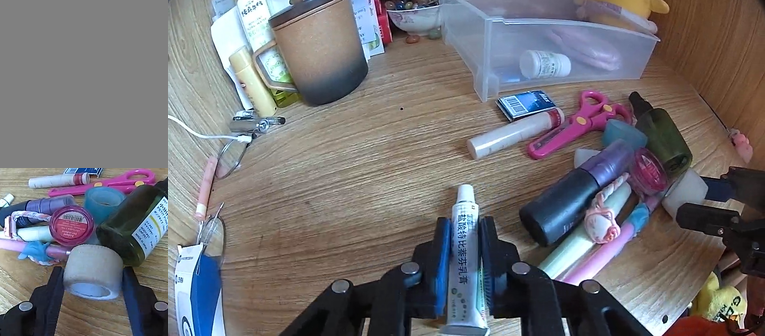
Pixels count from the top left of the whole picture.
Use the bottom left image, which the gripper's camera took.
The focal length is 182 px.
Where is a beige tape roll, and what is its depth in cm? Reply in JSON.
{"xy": [93, 272], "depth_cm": 10.0}
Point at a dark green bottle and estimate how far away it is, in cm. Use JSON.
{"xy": [139, 225], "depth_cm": 11.1}
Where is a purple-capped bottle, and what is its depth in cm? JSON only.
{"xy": [36, 209], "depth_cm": 16.2}
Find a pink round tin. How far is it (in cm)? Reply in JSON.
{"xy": [72, 225], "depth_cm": 14.1}
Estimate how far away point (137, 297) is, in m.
0.085
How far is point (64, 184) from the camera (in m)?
0.214
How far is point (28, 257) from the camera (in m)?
0.165
